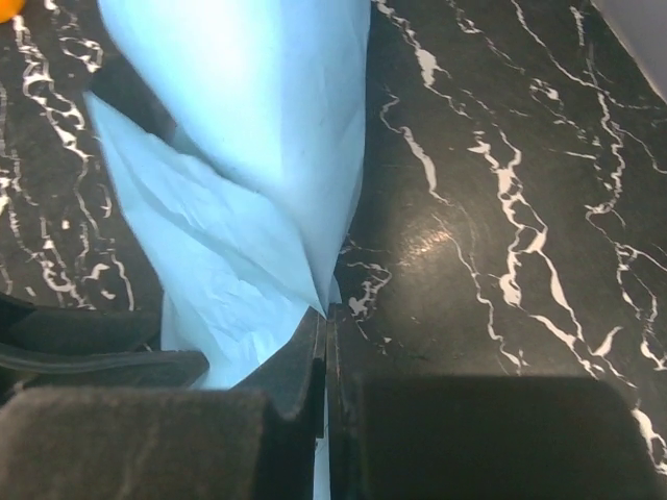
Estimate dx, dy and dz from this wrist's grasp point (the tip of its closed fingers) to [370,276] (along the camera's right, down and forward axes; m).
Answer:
(0.032, -0.001, 0.156)

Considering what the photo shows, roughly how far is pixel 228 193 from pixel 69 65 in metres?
0.317

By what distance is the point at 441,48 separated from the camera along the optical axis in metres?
0.311

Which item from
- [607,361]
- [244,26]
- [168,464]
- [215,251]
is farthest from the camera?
[607,361]

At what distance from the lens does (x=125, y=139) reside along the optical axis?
0.529 ft

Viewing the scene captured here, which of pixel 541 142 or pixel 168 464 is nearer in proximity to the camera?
pixel 168 464

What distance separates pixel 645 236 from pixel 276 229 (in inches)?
9.80

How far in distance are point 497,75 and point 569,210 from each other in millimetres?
102

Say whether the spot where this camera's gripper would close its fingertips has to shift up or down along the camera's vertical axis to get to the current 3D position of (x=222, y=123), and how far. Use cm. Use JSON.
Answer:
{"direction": "up", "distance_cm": 5.8}

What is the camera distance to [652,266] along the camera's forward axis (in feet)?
0.897

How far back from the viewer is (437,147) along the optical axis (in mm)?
305

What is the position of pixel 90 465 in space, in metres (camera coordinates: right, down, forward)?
(-0.016, 0.014, 0.030)

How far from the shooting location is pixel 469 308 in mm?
291

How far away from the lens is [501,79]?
11.88 inches

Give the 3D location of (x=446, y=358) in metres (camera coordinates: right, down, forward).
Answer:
(0.073, 0.070, 0.291)

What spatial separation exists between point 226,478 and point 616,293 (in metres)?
0.306

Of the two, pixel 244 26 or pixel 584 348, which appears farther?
pixel 584 348

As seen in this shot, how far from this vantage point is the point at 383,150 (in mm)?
312

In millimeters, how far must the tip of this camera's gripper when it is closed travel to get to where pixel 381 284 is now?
159

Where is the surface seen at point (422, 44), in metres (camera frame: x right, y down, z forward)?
(0.062, -0.143, 0.314)

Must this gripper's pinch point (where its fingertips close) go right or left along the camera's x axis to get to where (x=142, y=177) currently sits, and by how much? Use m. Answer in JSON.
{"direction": "left", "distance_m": 0.060}

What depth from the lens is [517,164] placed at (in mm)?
294

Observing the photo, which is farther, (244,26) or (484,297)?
(484,297)

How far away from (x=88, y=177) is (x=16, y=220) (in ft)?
0.237

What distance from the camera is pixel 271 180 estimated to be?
141 millimetres

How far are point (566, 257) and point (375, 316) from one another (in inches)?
4.98

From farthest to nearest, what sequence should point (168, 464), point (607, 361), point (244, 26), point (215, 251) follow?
point (607, 361)
point (215, 251)
point (244, 26)
point (168, 464)
